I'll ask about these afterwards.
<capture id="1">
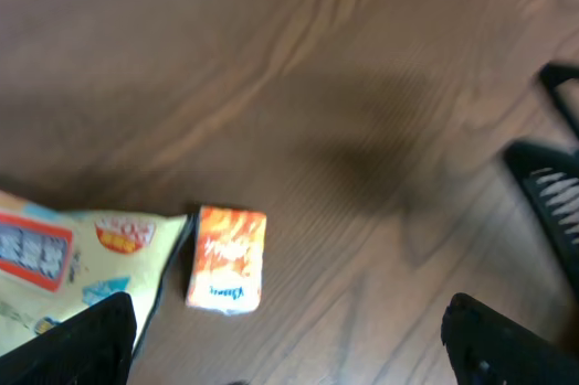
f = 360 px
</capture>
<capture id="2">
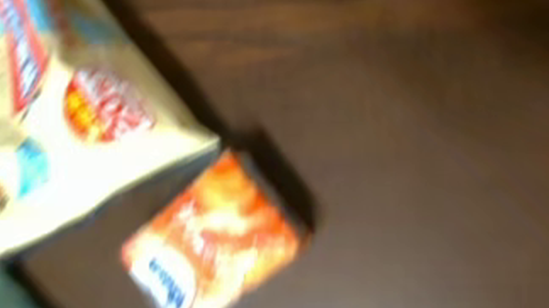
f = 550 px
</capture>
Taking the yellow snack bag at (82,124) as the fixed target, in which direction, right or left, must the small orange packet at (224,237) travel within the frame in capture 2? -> left
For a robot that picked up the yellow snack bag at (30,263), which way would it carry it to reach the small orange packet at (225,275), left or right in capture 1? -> right
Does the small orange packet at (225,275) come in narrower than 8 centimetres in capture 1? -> Yes.
